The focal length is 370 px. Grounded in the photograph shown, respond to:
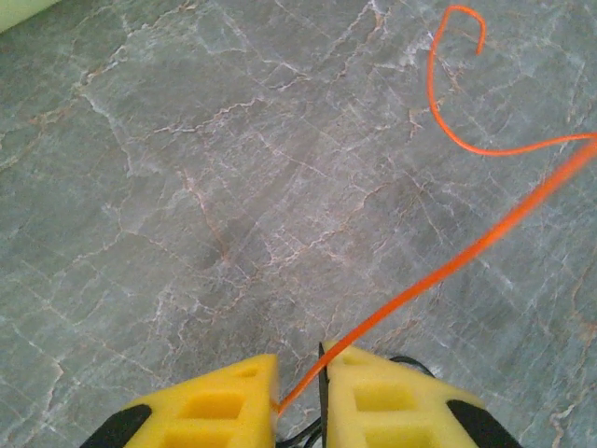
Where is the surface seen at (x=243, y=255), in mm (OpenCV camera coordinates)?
(-22, 13, 158)

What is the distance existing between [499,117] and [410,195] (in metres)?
0.065

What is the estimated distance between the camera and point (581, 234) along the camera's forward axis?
0.614 ft

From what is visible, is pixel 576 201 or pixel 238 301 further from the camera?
pixel 576 201

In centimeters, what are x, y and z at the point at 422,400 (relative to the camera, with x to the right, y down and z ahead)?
(2.2, 3.1, 6.4)

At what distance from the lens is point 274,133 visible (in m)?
0.164

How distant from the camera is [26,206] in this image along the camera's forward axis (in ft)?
0.477

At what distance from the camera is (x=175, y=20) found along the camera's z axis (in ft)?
0.528

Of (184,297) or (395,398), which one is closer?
(395,398)

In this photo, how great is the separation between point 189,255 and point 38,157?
72 mm

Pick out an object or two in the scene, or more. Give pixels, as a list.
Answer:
- red-orange cable (448, 266)

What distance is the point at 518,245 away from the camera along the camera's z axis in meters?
0.181

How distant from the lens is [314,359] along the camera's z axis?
160 millimetres

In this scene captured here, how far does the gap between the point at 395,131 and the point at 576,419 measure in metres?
0.166

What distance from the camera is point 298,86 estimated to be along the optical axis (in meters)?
0.168

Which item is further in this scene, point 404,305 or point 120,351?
point 404,305

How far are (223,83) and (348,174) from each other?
0.226 feet

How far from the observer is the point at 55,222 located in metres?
0.147
